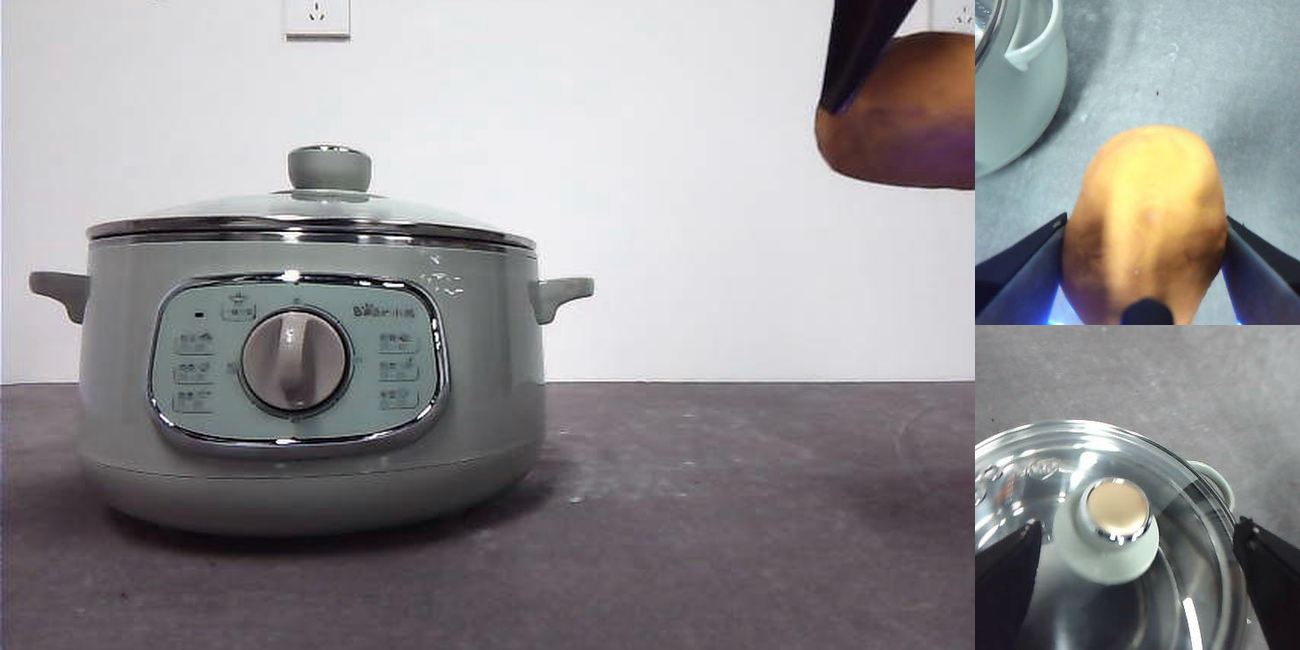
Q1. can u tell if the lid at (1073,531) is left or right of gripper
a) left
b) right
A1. a

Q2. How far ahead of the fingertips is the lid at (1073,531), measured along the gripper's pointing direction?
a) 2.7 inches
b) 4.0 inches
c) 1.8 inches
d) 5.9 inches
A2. b

